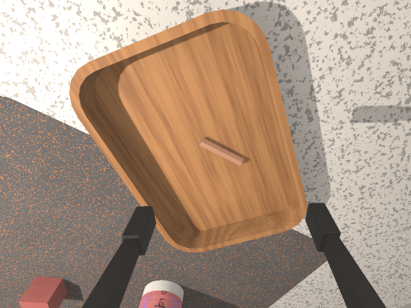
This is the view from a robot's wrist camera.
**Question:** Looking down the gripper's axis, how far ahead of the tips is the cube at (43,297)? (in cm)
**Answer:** 10.7 centimetres

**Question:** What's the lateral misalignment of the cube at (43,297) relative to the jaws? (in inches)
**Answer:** Left: 9.6 inches

